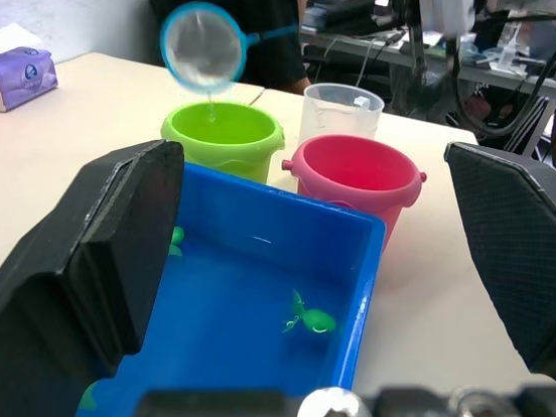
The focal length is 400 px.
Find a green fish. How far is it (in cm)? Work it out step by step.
Location: (317, 320)
Endpoints: (294, 313), (335, 324)
Size in the image = sqrt((335 - 294)**2 + (324 - 313)**2) = 42 px
Actual size ~ 3.0 cm
Depth = focal length * actual size / size in the image = 400 * 3.0 / 42 = 28.6 cm
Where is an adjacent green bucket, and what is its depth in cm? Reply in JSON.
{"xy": [237, 147], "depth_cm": 33.6}
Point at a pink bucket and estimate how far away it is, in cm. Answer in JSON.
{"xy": [346, 170], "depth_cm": 38.9}
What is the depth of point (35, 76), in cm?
58.2
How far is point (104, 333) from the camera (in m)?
0.064
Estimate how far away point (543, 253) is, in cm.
6.5
